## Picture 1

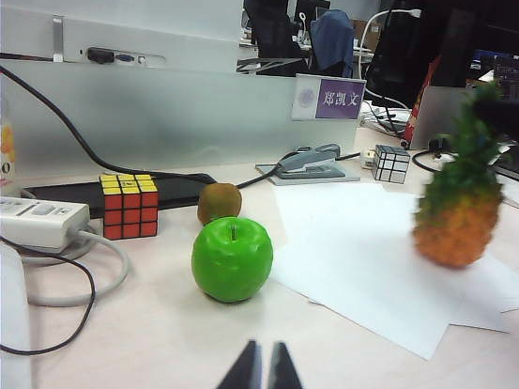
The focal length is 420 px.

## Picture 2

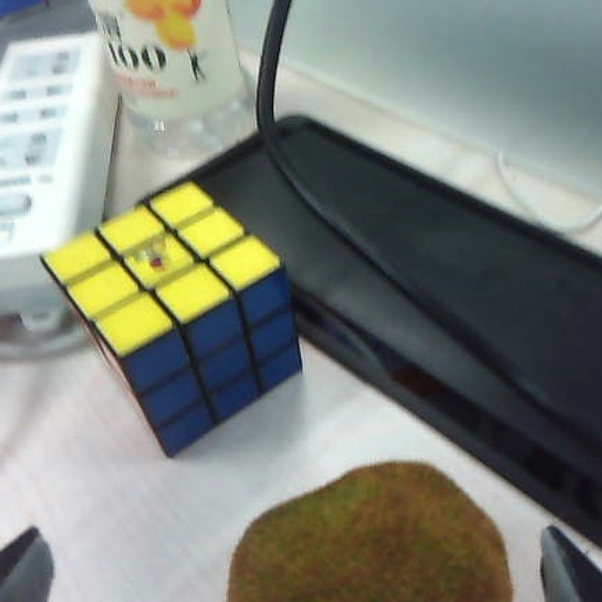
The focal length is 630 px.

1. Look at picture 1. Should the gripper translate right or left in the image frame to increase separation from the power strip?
right
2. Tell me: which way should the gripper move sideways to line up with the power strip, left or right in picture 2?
left
